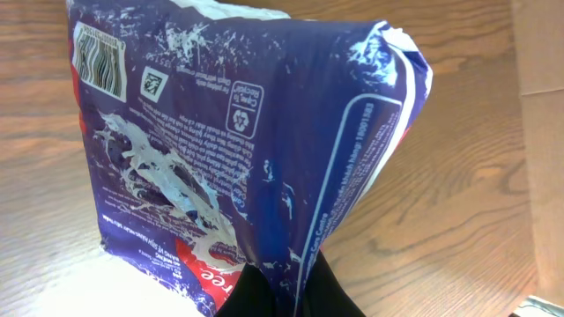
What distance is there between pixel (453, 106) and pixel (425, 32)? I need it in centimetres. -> Close to 11.9 centimetres.
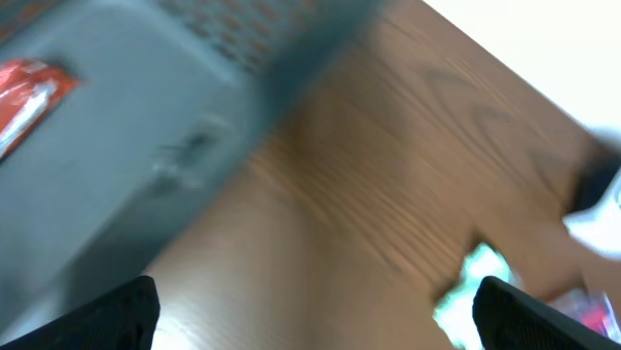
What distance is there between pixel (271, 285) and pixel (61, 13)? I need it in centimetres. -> Close to 37.8 centimetres.
